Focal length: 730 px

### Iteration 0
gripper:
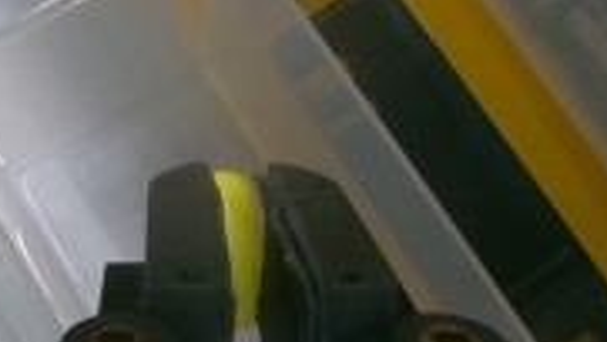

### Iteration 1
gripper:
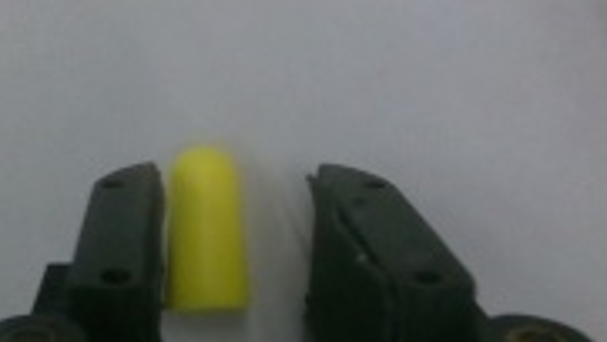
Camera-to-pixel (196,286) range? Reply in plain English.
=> Relative to the camera, pixel (196,286) sits at a depth of 96 millimetres.
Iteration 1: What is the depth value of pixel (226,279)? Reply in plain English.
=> The photo places pixel (226,279) at a depth of 95 millimetres.
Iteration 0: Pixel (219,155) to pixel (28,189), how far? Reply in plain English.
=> A string stretched from pixel (219,155) to pixel (28,189) would measure 61 millimetres.
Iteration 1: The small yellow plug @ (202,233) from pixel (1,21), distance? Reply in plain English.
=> In the real scene, the small yellow plug @ (202,233) and pixel (1,21) are separated by 54 millimetres, point to point.
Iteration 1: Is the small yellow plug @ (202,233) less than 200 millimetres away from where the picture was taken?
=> Yes.
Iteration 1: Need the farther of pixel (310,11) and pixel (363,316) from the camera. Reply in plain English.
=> Between pixel (310,11) and pixel (363,316), the more distant from the lens is pixel (310,11).
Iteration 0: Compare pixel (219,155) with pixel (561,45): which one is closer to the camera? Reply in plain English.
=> Comparing pixel (219,155) with pixel (561,45), the nearer to the camera is pixel (561,45).
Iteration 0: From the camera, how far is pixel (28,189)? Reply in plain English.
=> The camera sees pixel (28,189) at a depth of 216 millimetres.
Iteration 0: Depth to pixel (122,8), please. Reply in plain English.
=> Judging by eye, pixel (122,8) is 139 millimetres from the camera.
